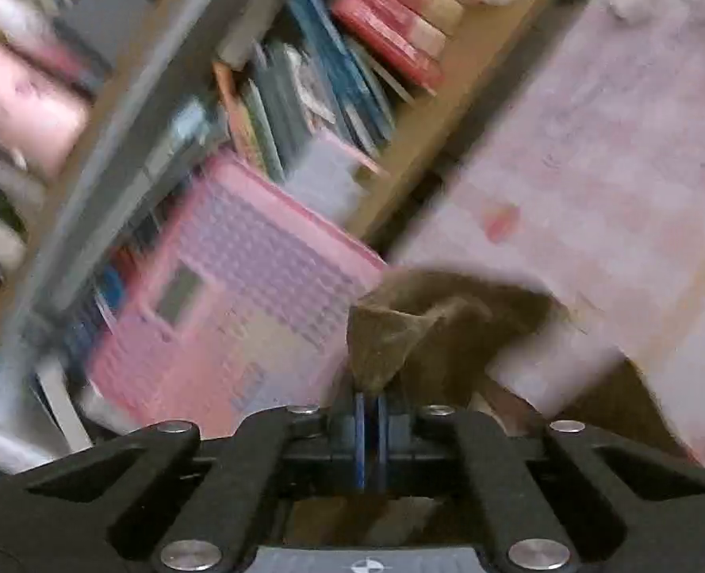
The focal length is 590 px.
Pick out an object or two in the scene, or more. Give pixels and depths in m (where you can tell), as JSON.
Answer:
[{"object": "garment", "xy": [392, 336]}, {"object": "pink toy keyboard", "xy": [233, 301], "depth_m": 0.600}, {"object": "bookshelf", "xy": [225, 31], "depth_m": 0.640}]

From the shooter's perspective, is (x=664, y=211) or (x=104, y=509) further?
(x=664, y=211)

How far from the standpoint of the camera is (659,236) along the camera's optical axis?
1.061ft

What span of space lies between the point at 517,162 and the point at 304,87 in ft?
0.779

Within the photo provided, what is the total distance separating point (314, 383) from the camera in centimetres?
60.1

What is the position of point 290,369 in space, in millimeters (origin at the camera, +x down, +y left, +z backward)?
(85, 63, -602)

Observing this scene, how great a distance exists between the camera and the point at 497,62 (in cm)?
53.7

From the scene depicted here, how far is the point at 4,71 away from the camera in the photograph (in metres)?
0.448

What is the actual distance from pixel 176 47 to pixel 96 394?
1.303ft

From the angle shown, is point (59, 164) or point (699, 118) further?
point (59, 164)

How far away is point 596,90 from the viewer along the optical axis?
432mm

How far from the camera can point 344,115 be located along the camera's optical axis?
0.610m

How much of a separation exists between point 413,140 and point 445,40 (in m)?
0.143

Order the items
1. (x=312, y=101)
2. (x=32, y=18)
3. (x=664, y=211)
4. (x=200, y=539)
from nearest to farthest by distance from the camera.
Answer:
(x=200, y=539)
(x=664, y=211)
(x=32, y=18)
(x=312, y=101)

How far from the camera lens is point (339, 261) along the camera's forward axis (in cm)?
58.2

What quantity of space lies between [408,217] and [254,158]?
0.173 metres

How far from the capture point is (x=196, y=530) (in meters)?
0.063

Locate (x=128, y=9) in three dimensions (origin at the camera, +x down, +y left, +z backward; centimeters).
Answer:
(-24.2, 20.0, -45.9)
